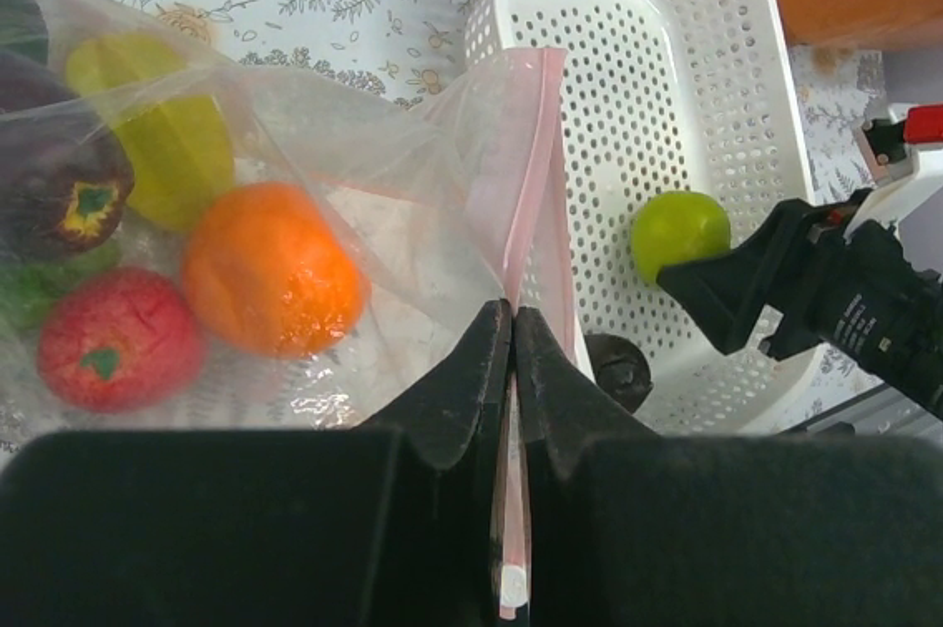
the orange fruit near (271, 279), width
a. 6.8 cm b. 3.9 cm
a

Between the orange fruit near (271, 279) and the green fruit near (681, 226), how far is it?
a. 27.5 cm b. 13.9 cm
a

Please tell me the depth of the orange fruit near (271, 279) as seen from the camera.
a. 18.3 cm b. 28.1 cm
b

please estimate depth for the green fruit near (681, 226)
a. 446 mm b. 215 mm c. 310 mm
a

